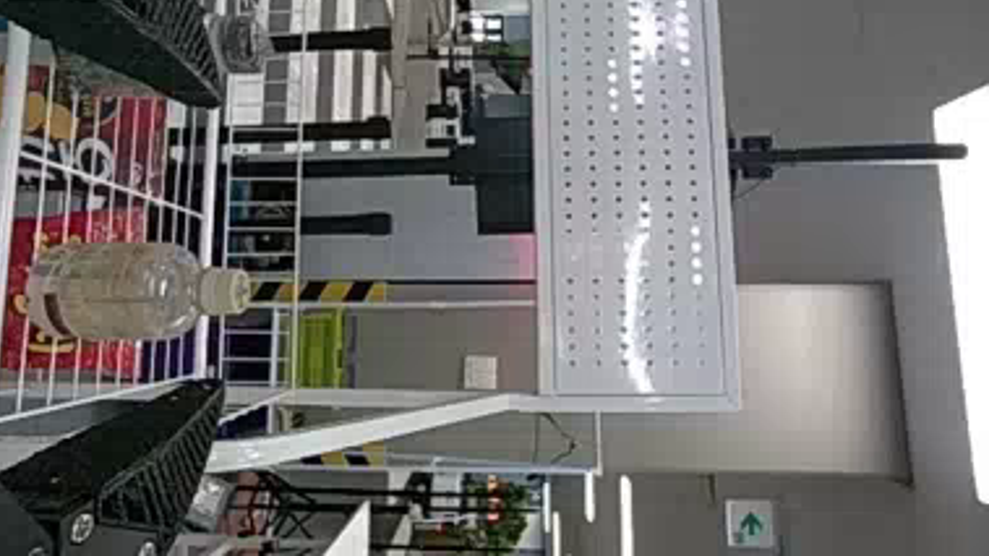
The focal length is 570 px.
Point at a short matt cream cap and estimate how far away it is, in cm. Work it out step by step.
Pixel: (225, 291)
Opposite edges: (199, 291), (249, 291)
Size in pixels = 249 - 199 = 50 px
Real size ≈ 3.1 cm
Depth = focal length · real size / size in pixels = 570 · 3.1 / 50 = 35.3 cm
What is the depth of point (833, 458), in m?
1.986
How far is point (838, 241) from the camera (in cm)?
236.8
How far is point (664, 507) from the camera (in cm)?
300.4
